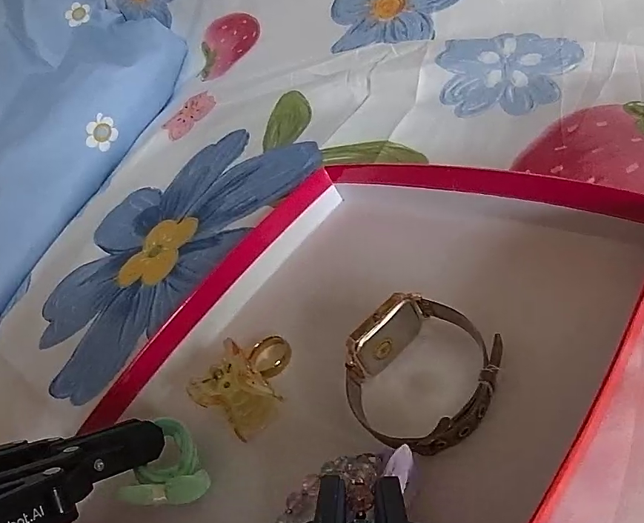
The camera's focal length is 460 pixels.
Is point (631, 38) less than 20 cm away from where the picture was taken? No
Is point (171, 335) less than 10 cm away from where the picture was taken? No
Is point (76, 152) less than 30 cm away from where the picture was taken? No
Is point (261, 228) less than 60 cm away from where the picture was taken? Yes
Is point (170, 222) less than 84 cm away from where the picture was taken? Yes
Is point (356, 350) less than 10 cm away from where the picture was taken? No
